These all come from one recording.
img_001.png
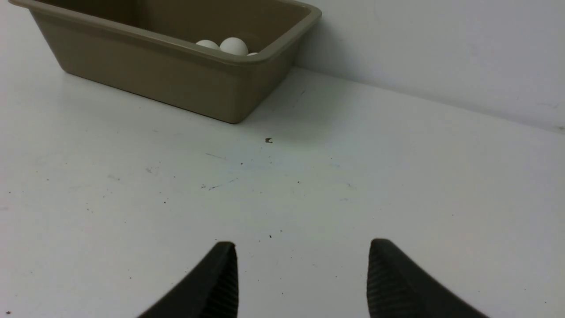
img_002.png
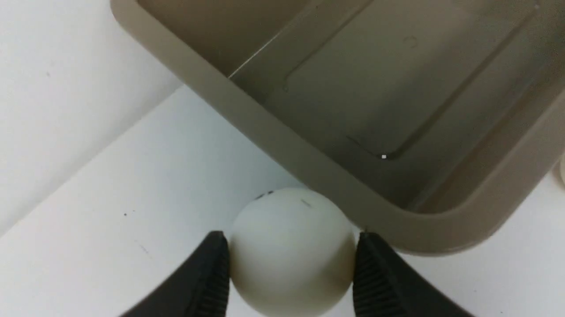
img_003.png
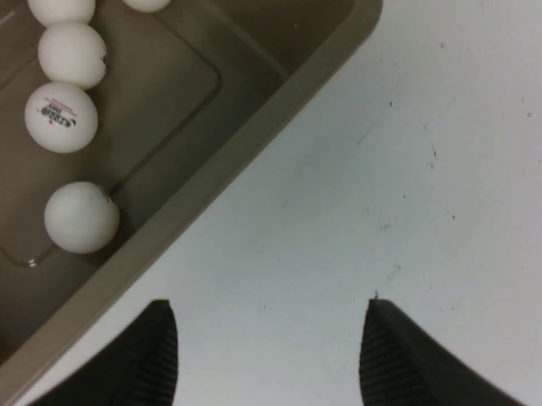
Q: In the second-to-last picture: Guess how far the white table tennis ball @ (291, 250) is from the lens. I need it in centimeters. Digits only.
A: 10.6
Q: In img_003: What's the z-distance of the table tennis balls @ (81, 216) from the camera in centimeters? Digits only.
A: 27.2
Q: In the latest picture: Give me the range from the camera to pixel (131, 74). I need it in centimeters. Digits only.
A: 33.8
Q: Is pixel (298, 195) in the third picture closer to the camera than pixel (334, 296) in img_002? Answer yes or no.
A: no
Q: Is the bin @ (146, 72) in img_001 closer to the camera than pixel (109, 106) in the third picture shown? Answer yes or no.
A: no
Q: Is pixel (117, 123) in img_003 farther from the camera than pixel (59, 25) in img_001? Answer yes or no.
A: no
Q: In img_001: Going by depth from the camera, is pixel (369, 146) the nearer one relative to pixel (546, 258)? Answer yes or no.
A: no
